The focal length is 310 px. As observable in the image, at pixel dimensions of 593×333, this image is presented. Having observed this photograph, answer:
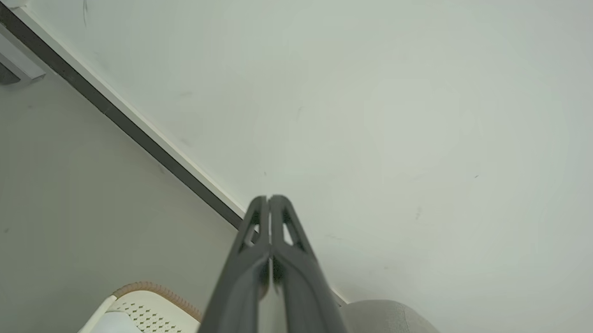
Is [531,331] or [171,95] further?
[531,331]

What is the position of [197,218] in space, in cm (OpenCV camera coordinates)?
(-26.0, 13.6, 79.6)

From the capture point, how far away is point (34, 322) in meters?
0.39

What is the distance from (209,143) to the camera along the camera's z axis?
2.505 ft

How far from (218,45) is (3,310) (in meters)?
0.59

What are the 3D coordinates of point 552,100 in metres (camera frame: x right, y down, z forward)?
(0.533, -0.138, 0.691)

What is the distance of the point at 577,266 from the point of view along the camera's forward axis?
91.9cm

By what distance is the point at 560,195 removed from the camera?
80.4cm

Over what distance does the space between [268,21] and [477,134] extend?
51.8 cm

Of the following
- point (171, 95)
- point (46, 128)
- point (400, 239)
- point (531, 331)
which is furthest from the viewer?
point (531, 331)

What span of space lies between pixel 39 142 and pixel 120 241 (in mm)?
250

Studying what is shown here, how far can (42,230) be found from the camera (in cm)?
47.0

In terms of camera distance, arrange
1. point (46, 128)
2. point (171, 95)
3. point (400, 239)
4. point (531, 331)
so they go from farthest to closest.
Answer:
point (531, 331) > point (400, 239) > point (171, 95) > point (46, 128)

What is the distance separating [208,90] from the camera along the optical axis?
2.285 feet

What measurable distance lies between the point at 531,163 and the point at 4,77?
114.0 cm

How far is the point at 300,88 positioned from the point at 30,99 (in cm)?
56.6

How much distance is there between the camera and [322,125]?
28.89 inches

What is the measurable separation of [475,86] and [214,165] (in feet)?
2.01

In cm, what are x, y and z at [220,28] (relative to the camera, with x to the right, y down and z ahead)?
(-15.5, -28.3, 63.1)

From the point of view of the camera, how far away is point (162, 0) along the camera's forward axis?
1.987 ft

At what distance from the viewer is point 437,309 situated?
1.05 m

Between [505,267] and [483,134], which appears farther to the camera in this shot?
[505,267]
